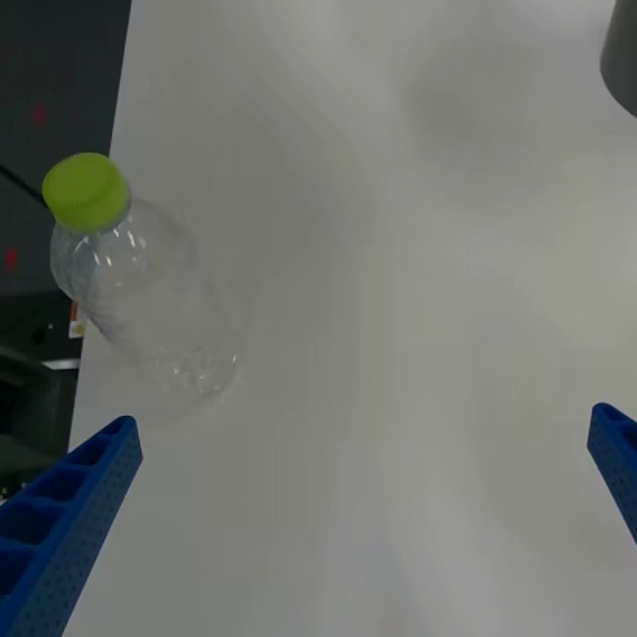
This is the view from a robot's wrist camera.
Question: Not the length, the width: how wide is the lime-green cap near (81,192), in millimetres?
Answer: Approximately 30 millimetres.

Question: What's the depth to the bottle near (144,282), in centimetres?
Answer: Approximately 27.9 centimetres.

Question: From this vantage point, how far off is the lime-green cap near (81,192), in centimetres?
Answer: Approximately 24.6 centimetres.

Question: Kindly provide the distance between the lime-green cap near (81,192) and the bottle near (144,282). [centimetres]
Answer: Approximately 5.2 centimetres.

